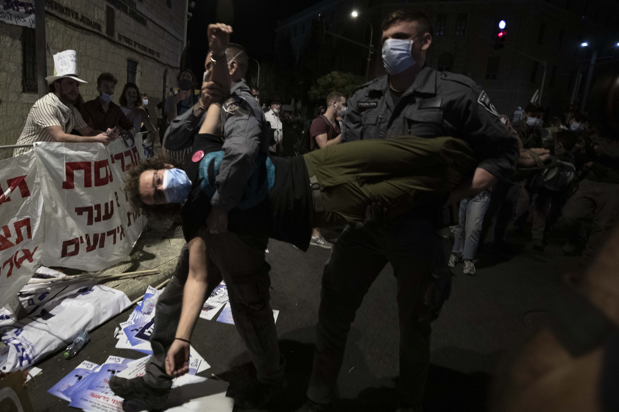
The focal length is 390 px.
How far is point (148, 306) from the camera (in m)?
3.600
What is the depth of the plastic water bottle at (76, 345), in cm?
296.9
